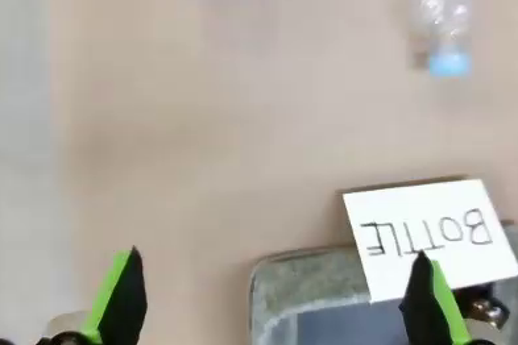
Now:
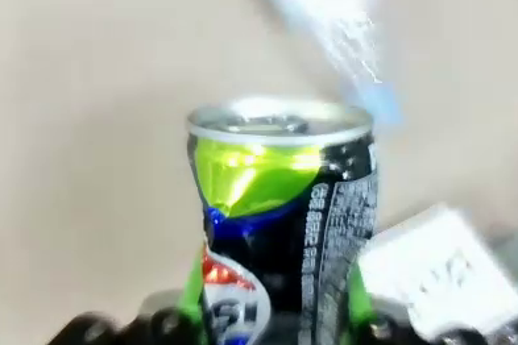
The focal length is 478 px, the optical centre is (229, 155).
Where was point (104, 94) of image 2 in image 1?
[246, 20]
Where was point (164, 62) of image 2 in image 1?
[300, 15]
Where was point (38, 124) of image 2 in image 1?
[184, 21]
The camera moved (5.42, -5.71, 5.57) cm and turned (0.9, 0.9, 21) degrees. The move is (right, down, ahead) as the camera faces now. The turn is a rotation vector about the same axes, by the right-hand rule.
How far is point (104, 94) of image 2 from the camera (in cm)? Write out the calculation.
Same point in image 1: (246, 20)
Lens distortion: small
With the camera's turn undone = (246, 20) rotated by (-0.9, -0.9, -21) degrees = (191, 32)
Shift in x = 191 - 104 = 87 px
Pixels from centre = 191 - 229 = -38 px
Depth = (focal length × move right - pixels from centre × move ahead) / shift = (478 × 5.42 - (-38) × 5.57) / 87 = (2590.76 - (-211.66)) / 87 = 2802.42 / 87 = 32.2 cm
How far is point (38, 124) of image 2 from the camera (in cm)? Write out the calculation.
Same point in image 1: (184, 21)
Lens distortion: too large to triangulate
Depth ≈ 30.4 cm
